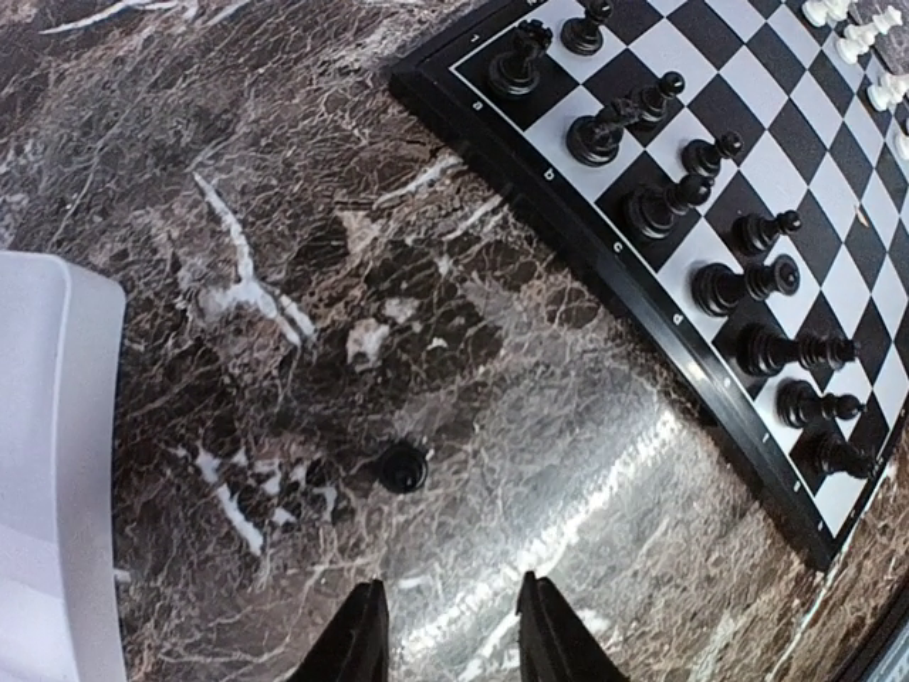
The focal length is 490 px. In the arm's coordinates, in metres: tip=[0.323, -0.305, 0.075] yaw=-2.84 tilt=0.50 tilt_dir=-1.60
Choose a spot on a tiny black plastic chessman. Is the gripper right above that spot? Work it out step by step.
Tiny black plastic chessman: pixel (513, 77)
Where the gripper would land: (419, 518)
Offset right in the picture ≈ 0.026 m
Offset up in the picture ≈ 0.138 m
Picture right, in the arm's axes = (cos(yaw), sin(yaw)) = (cos(-2.84), sin(-2.84)) = (-0.955, -0.297)
Picture up, in the arm's axes = (-sin(yaw), cos(yaw)) = (0.297, -0.955)
Move = offset right * picture right + offset up * picture up = 0.026 * (-0.955, -0.297) + 0.138 * (0.297, -0.955) = (0.016, -0.140) m
Goal = tip + move = (0.323, -0.305) + (0.016, -0.140) = (0.339, -0.445) m
Distance to move = sqrt(0.016^2 + (-0.140)^2) = 0.141 m
Lined up (within 0.02 m)? 0.141 >= 0.02, so no
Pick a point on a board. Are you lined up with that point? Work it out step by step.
Board: pixel (764, 74)
Where the gripper would land: (419, 518)
Offset right in the picture ≈ 0.152 m
Offset up in the picture ≈ 0.176 m
Picture right, in the arm's axes = (cos(yaw), sin(yaw)) = (cos(-2.84), sin(-2.84)) = (-0.955, -0.297)
Picture up, in the arm's axes = (-sin(yaw), cos(yaw)) = (0.297, -0.955)
Move = offset right * picture right + offset up * picture up = 0.152 * (-0.955, -0.297) + 0.176 * (0.297, -0.955) = (-0.093, -0.213) m
Goal = tip + move = (0.323, -0.305) + (-0.093, -0.213) = (0.230, -0.518) m
Distance to move = sqrt((-0.093)^2 + (-0.213)^2) = 0.232 m
Lined up (within 0.02 m)? 0.232 >= 0.02, so no
